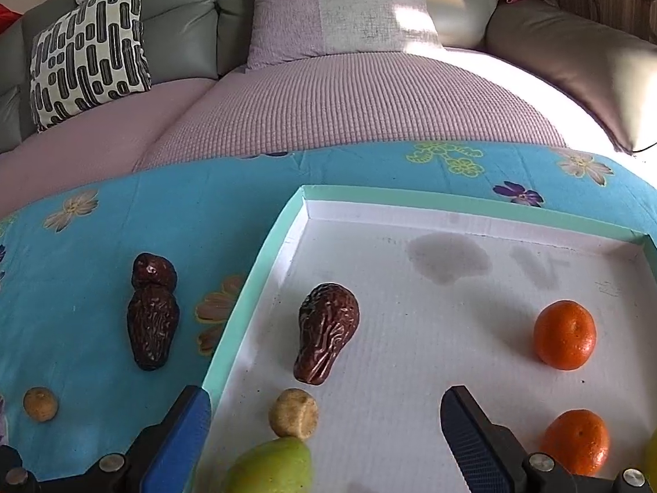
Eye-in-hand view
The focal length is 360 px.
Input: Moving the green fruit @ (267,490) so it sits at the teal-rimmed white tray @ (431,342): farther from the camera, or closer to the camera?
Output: farther
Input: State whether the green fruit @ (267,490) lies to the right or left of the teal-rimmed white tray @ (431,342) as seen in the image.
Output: left
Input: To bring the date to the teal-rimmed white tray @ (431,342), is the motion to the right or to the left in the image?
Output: right
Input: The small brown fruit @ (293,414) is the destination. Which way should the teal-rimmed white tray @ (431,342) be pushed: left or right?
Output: left
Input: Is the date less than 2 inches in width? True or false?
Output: true
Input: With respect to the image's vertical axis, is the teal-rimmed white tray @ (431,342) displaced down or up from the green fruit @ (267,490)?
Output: up
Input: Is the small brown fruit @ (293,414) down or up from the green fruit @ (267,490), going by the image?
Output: up
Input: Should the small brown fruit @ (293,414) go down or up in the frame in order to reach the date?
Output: up
